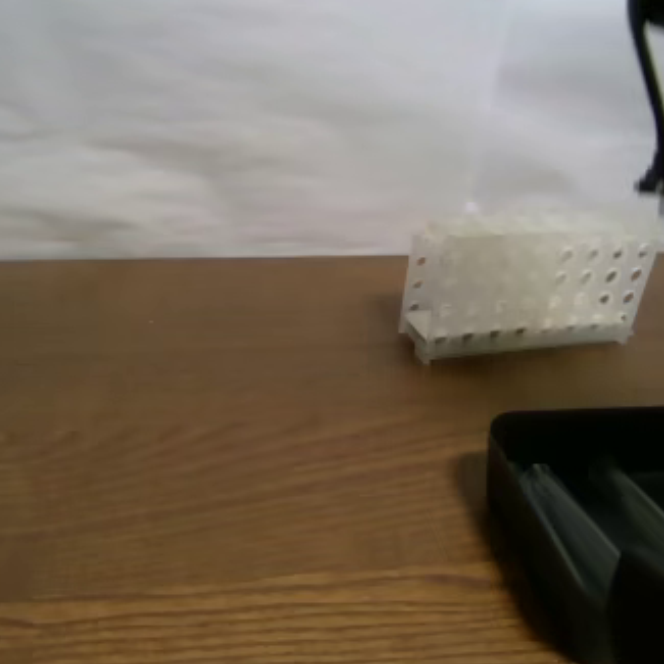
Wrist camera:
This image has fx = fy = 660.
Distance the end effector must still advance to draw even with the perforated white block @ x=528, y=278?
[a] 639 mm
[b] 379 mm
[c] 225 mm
b
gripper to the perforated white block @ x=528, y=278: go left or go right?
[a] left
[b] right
b
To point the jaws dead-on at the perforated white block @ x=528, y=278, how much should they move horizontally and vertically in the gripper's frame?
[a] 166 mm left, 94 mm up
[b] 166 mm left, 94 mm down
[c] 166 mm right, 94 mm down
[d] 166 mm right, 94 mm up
c
